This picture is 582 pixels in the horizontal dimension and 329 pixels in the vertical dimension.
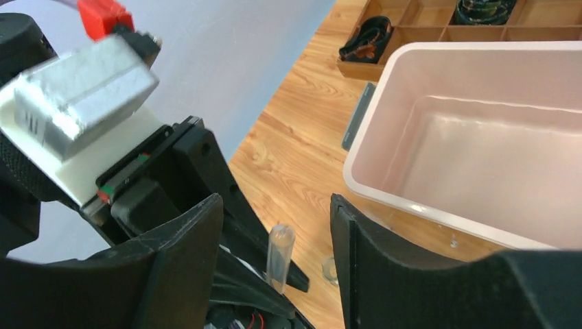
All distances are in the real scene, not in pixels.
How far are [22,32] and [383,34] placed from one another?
509 millimetres

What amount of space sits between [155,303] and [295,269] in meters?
0.126

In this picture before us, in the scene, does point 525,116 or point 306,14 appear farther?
point 306,14

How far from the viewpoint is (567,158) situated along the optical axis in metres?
0.368

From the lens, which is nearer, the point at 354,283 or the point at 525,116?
the point at 354,283

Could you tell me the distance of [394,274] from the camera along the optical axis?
0.193ft

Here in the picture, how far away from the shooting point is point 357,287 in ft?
0.288

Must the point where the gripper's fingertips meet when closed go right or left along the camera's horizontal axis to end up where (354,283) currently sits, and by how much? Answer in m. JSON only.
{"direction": "right", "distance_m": 0.027}

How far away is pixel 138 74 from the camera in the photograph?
115mm

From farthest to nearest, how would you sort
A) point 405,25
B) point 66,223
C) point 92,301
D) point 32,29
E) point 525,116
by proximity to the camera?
point 66,223, point 405,25, point 525,116, point 32,29, point 92,301

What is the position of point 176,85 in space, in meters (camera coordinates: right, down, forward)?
(-0.227, -0.157, 0.594)

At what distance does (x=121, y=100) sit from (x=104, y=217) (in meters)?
0.062

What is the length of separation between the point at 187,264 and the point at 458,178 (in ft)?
1.428

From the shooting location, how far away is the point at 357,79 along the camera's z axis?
1.944ft

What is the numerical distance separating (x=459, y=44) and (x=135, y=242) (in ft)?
1.262

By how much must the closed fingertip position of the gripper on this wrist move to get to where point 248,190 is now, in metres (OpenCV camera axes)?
(-0.081, 0.041, 0.489)

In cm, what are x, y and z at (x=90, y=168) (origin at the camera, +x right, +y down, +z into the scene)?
(-9.1, 0.3, 13.4)

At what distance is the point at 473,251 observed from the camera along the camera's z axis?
1.272ft

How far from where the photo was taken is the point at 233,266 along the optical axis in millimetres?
168

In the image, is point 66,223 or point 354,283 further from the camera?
point 66,223

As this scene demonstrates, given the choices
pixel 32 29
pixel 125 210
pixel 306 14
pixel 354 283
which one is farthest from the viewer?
pixel 306 14

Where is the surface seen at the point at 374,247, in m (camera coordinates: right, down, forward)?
(0.023, 0.023, 0.080)

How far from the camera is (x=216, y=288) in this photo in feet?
0.610

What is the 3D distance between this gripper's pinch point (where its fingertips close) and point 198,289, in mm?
57

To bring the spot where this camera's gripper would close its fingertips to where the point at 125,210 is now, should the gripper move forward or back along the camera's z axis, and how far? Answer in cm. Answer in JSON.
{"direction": "back", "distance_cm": 2.0}

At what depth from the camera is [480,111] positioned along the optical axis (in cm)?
42.3

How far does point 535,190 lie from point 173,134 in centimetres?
43.8
